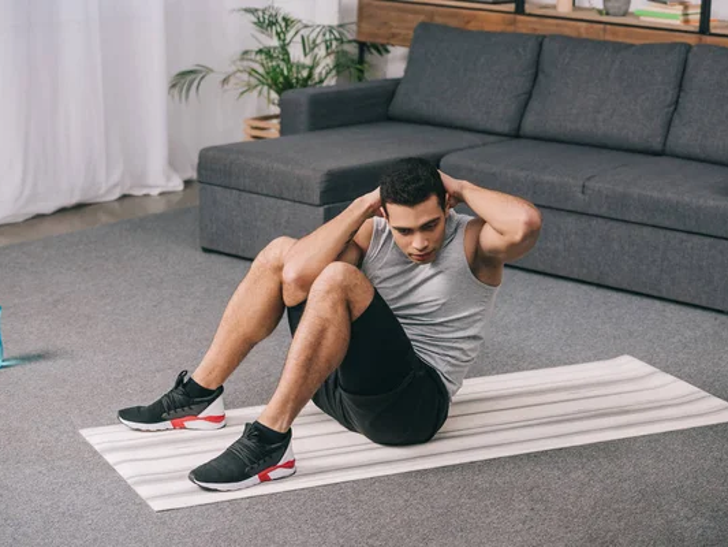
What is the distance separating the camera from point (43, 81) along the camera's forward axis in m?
5.47

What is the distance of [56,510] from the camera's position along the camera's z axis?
2.79 meters

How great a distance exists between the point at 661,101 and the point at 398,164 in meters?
2.20

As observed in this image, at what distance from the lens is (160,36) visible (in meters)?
5.82

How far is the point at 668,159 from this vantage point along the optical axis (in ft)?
15.5

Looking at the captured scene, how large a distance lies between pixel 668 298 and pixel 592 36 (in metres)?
1.53

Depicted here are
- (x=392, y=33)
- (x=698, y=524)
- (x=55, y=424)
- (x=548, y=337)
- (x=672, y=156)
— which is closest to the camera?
(x=698, y=524)

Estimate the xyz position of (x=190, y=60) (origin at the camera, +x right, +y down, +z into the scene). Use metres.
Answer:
(-0.86, -1.05, 6.19)

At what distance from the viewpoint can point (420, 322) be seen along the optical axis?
3.06 metres

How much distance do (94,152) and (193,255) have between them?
1.11 meters

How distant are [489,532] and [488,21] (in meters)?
3.39

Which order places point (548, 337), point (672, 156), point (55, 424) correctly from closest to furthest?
point (55, 424) → point (548, 337) → point (672, 156)

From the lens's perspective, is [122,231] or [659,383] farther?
[122,231]

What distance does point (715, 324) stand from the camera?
4.11 meters

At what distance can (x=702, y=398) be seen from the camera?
11.3ft

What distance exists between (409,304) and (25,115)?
9.62 ft

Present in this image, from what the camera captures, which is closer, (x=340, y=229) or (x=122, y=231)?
(x=340, y=229)

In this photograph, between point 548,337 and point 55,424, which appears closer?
point 55,424

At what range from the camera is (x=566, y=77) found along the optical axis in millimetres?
5043

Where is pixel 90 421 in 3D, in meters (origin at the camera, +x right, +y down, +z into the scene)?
(-0.72, 0.39, 3.29)

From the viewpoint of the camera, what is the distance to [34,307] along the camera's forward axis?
424cm

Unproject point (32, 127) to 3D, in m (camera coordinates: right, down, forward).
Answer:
(-1.45, -0.63, 5.47)

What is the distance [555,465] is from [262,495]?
28.4 inches
